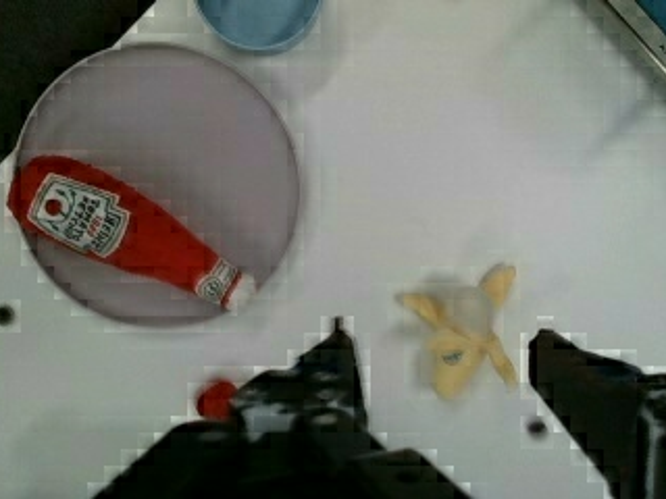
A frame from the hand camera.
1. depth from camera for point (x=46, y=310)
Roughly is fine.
57 cm
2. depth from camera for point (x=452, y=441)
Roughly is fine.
59 cm
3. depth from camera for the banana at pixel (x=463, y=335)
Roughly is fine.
59 cm
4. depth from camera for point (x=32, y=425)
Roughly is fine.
57 cm
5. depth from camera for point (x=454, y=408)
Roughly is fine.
59 cm
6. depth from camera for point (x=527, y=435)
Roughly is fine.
60 cm
